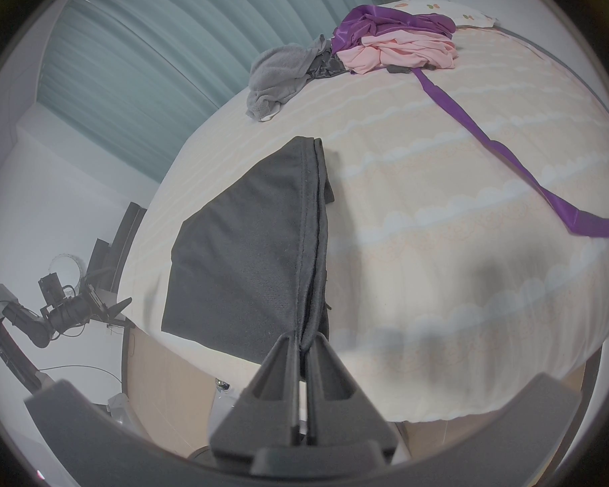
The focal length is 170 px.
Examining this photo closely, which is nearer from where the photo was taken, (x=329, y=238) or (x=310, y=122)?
(x=329, y=238)

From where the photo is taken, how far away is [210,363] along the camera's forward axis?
17.0 centimetres

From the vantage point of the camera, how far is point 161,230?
45.4 cm

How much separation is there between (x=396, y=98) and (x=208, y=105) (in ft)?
5.838

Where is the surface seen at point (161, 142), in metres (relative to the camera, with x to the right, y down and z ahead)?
(-1.601, -1.145, 1.416)

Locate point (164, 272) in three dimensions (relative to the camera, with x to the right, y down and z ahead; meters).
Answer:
(-0.316, 0.064, 0.319)

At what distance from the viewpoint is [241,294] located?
0.490 feet

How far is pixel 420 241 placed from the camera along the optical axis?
0.112 meters

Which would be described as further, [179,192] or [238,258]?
[179,192]

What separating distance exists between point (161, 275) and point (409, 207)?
467 millimetres

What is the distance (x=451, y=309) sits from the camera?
8.6cm

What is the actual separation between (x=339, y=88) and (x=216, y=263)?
0.367 m

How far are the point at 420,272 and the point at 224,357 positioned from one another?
0.659ft

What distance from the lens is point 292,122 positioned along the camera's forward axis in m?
0.278

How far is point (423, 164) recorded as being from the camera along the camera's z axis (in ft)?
0.431

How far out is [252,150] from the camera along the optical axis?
0.307m

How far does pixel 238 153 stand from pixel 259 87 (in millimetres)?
168

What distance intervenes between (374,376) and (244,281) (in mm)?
129

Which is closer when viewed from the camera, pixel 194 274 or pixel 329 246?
pixel 329 246

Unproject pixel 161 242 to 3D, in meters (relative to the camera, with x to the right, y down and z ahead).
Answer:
(-0.413, -0.004, 0.408)

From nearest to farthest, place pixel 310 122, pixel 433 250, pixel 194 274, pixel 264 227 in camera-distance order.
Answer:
pixel 433 250, pixel 264 227, pixel 194 274, pixel 310 122

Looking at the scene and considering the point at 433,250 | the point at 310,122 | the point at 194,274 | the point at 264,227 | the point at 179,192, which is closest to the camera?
the point at 433,250

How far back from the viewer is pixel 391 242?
0.123 meters
